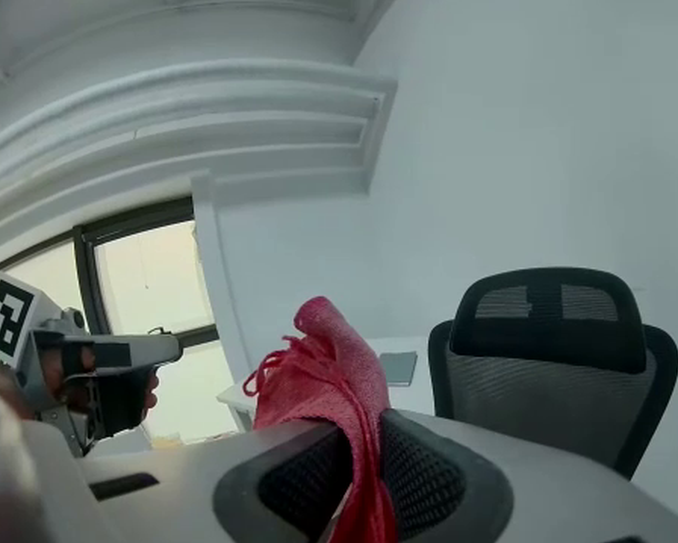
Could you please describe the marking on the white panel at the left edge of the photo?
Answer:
It has a blocky black-and-white square pattern, like a printed fiducial marker.
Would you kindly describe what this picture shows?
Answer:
A gripper holds a reddish-pink fringed fabric item in a white-walled room, with a black mesh office chair on the right, and a hand holding another gripper-like device near a window on the left.
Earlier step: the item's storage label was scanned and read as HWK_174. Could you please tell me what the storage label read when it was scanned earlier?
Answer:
HWK_174
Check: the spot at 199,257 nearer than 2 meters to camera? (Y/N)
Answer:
Y
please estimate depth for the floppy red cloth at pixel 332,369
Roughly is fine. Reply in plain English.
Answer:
About 0.1 meters.
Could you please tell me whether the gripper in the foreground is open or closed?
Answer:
The gripper is closed on a piece of red fabric.
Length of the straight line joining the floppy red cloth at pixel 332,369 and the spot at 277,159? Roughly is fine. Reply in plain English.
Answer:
Just about 1.5 meters.
